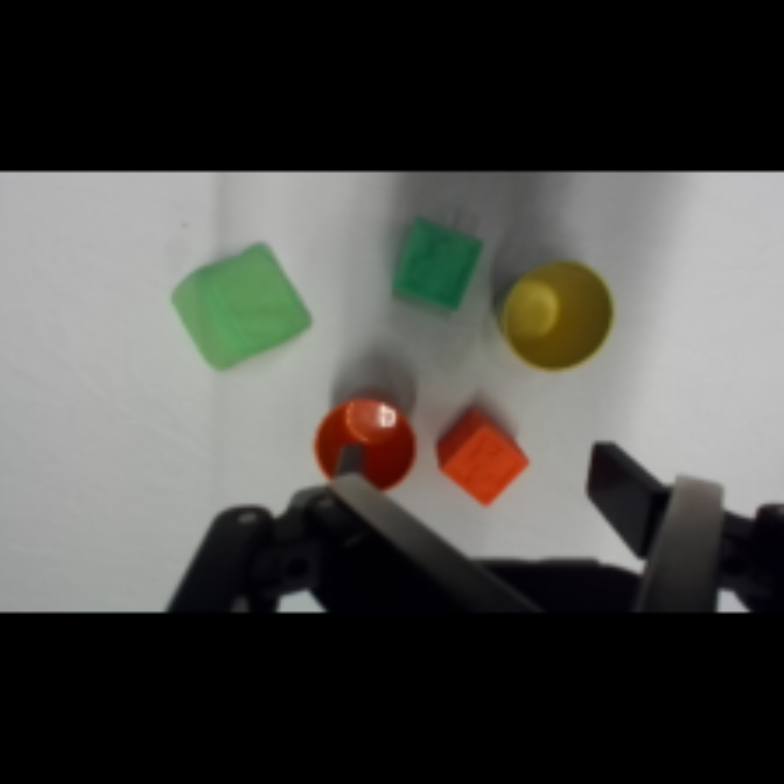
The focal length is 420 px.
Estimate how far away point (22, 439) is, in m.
0.42
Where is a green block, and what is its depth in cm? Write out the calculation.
Pixel: (243, 306)
Opposite edges: (190, 334), (288, 280)
Size in pixels = sqrt((288 - 190)**2 + (334 - 280)**2) = 112 px
Physical size ~ 9.8 cm
Distance from the camera = focal length * physical size / size in pixels = 420 * 9.8 / 112 = 36.8 cm
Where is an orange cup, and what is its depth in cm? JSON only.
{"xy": [386, 439], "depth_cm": 40.7}
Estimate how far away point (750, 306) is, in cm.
37.9
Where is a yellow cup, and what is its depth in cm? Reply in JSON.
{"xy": [558, 316], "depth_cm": 37.8}
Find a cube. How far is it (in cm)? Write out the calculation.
Pixel: (477, 456)
Opposite edges: (451, 430), (505, 484)
Size in pixels = sqrt((505 - 451)**2 + (484 - 430)**2) = 76 px
Physical size ~ 6.7 cm
Distance from the camera = focal length * physical size / size in pixels = 420 * 6.7 / 76 = 37.0 cm
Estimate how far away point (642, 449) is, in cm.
41.3
